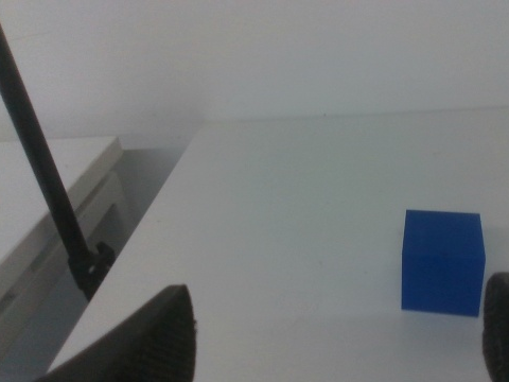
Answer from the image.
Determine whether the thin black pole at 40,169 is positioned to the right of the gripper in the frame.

No

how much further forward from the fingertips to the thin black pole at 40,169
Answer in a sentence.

In the pointing direction, the distance still to close between the jaws and the thin black pole at 40,169 is 29.5 cm.

